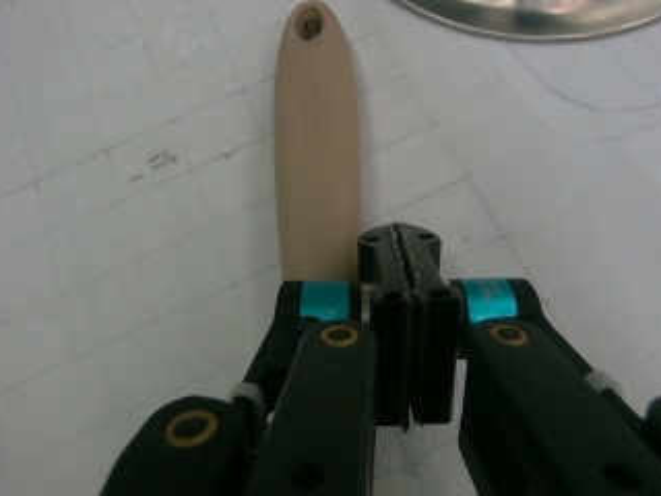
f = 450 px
What's the distance between pixel <331, 207> and pixel <401, 112>? I need it in mm. -> 45 mm
how far away is pixel <96, 27> from the camera in this shot
I need it in mm. -> That's 157 mm.
Estimate the camera's range to pixel <129, 344>. I need it in mm. -> Maybe 119 mm.
Depth to pixel <339, 156>, please. I need it in mm. -> Close to 115 mm.
Is pixel <129, 83> out past 400 mm from the camera? -> No.
How far is pixel <129, 344> from pixel <129, 83>? I need it in mm. -> That's roughly 84 mm.
From the camera's viewpoint, is pixel <401, 112> closer in than pixel <331, 207>? -> No.
From where this photo was taken, how far away is pixel <389, 240>? I need it in mm. -> About 95 mm from the camera.
